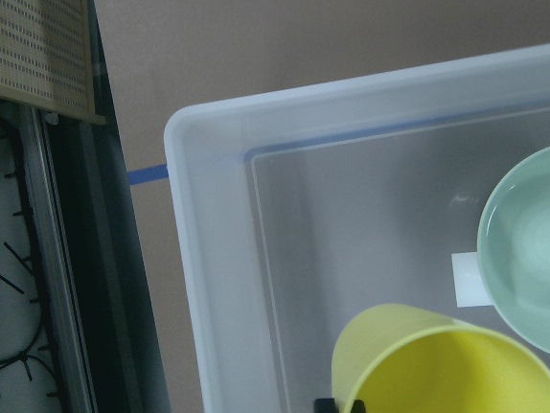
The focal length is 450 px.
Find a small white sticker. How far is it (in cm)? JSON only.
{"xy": [471, 293], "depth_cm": 28.4}
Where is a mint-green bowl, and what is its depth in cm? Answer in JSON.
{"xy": [546, 225], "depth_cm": 27.7}
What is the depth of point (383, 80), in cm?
19.5
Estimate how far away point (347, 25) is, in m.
0.29
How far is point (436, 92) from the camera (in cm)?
23.1
